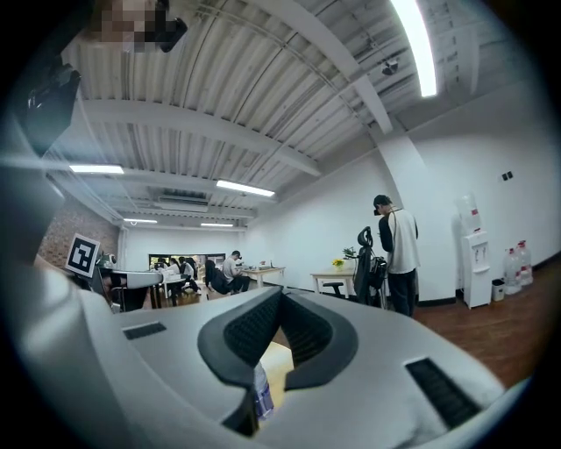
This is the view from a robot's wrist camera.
In this photo, of pixel <377, 259> and pixel <239, 148>, the more distant one is pixel <239, 148>.
The direct distance between pixel <370, 297> and pixel <334, 206> works out to 1.94 meters.
Of pixel <334, 206> and pixel <291, 243>, the one in front from the camera's view is pixel <334, 206>.
Of the two, pixel <222, 195> and pixel <370, 297>, the one nearest the camera is pixel <370, 297>.
